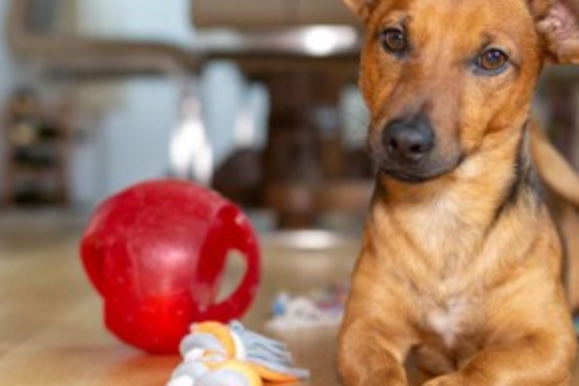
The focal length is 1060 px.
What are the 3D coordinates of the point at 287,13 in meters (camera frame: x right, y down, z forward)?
(-0.01, -0.57, 3.35)

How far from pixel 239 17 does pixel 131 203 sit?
71.9 inches

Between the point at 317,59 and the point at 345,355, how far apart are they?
252 cm

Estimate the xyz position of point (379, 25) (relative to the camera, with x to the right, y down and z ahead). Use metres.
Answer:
(0.12, -0.23, 1.46)

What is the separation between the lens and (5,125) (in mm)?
7015

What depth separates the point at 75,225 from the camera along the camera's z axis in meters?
5.14

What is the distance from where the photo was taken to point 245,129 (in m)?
5.55

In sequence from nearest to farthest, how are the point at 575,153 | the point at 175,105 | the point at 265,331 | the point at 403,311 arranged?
the point at 403,311, the point at 265,331, the point at 575,153, the point at 175,105

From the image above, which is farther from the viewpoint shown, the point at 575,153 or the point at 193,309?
the point at 575,153

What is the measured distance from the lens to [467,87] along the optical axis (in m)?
1.38

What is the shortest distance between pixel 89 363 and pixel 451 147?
672 mm

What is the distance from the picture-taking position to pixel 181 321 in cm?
161

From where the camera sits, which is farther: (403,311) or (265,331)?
(265,331)

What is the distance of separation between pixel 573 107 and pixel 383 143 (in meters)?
4.22

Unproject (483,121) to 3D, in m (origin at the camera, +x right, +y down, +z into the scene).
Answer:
(0.26, -0.10, 1.40)

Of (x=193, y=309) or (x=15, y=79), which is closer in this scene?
(x=193, y=309)

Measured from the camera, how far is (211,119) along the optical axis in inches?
273

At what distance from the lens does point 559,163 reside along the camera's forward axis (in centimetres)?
208

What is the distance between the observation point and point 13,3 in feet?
13.8

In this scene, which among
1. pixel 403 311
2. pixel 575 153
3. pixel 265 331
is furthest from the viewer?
pixel 575 153

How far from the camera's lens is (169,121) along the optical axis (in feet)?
23.4

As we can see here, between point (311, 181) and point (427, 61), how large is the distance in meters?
2.72

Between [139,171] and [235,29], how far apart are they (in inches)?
150
